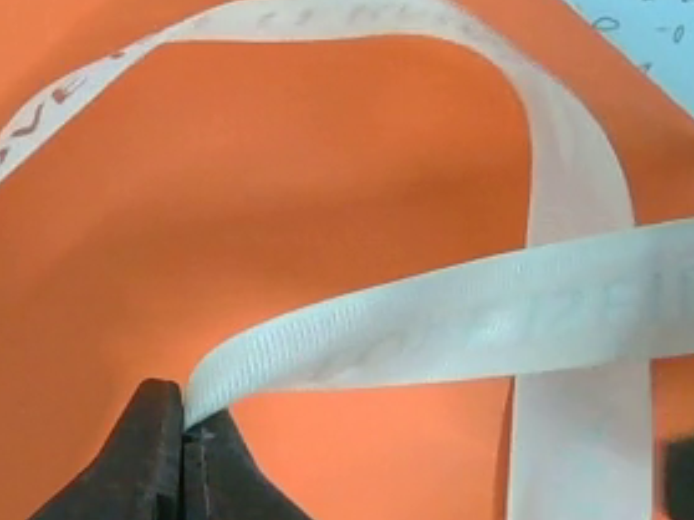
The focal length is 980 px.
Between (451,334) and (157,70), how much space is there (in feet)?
0.250

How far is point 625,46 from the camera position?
0.251 m

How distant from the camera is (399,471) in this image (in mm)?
188

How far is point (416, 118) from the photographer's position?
0.199 m

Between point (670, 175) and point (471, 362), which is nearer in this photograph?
point (471, 362)

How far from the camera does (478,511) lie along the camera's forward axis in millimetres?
190

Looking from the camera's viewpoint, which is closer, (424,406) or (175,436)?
(175,436)

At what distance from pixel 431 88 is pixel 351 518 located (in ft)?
0.280

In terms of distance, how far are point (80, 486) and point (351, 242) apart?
101 mm

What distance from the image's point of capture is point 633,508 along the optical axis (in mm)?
191

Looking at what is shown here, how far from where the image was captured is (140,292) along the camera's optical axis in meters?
0.183

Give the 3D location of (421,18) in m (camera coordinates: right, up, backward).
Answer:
(0.014, 0.047, -0.196)

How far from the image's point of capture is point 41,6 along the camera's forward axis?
185 mm

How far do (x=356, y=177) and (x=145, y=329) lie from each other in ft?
0.167

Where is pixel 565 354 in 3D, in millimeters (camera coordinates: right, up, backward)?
(37, -16, -177)

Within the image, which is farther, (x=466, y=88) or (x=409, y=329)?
(x=466, y=88)

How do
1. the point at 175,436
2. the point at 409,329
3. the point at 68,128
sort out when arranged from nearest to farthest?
the point at 175,436, the point at 409,329, the point at 68,128

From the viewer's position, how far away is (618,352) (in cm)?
18.1

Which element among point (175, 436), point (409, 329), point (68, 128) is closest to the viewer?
point (175, 436)

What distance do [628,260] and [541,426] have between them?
0.116 ft

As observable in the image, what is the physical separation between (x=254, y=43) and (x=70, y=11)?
0.037 meters

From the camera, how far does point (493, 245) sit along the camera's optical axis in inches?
7.75

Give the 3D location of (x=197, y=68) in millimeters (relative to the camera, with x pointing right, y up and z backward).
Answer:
(-29, 38, -190)
